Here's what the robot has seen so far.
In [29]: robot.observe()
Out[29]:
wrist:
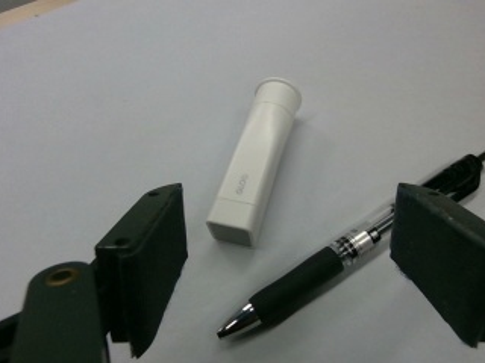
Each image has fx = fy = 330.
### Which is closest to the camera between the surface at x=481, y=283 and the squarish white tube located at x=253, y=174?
The surface at x=481, y=283

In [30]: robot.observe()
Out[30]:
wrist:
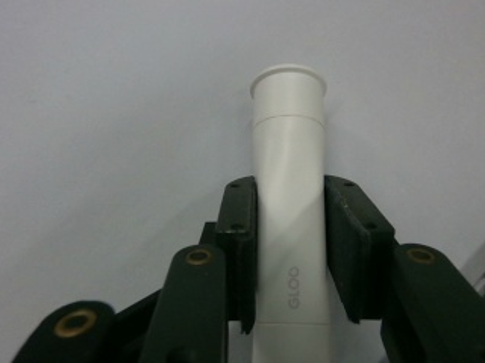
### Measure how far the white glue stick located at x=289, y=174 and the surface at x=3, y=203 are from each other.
About 10.6 centimetres

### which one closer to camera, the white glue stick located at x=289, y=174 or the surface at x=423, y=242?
The white glue stick located at x=289, y=174

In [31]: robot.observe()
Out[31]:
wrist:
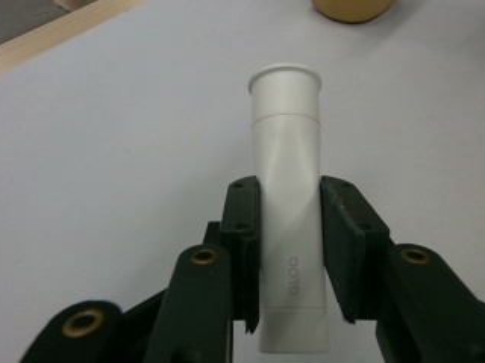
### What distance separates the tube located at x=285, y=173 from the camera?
About 8.5 centimetres

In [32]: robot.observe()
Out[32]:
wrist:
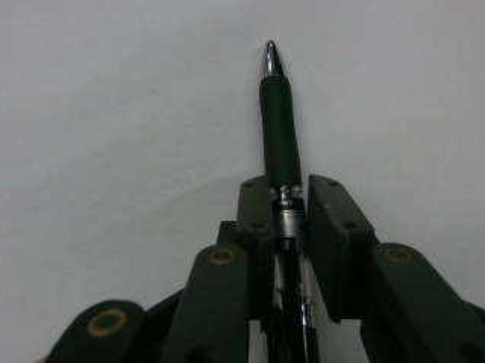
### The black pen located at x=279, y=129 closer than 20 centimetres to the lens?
Yes

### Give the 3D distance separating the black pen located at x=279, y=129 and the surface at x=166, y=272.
About 6.0 centimetres

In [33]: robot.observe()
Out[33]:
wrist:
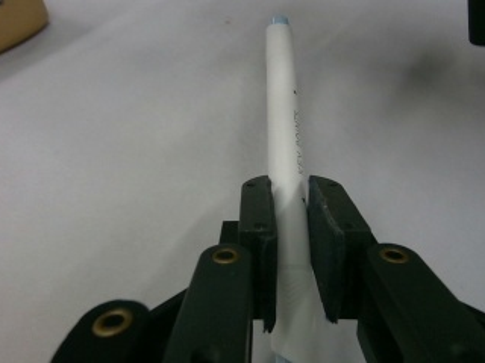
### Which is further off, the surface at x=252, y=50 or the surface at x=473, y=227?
The surface at x=252, y=50

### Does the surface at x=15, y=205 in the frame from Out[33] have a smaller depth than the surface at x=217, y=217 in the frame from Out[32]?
No

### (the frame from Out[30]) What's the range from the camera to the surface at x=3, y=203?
About 12.2 centimetres

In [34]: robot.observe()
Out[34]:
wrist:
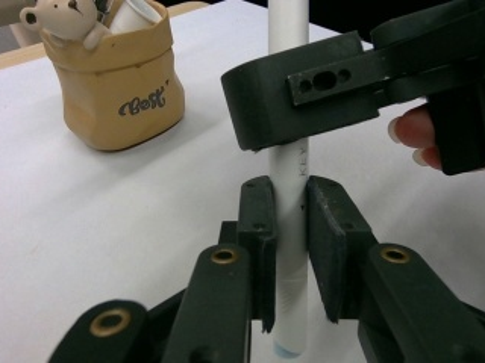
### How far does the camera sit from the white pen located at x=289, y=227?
About 9.5 centimetres

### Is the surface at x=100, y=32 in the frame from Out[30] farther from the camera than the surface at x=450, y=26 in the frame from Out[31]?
No

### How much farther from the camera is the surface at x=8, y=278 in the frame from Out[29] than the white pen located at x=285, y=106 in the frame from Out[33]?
3.7 centimetres

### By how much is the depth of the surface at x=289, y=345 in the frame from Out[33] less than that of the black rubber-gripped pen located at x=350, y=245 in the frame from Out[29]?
5.7 centimetres

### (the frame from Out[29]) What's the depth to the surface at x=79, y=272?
About 6.6 centimetres

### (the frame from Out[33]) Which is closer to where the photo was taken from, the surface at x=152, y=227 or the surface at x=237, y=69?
The surface at x=152, y=227

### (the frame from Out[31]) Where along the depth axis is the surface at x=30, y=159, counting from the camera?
About 22.1 centimetres

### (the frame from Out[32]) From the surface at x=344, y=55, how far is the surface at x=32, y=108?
About 12.0 centimetres

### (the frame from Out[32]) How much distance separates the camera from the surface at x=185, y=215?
About 11.5 centimetres

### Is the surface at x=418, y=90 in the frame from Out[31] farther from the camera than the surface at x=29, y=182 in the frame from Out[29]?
Yes

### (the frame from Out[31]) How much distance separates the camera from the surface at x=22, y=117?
About 24.7 centimetres

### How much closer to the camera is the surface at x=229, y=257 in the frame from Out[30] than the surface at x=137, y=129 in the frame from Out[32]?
5.2 centimetres

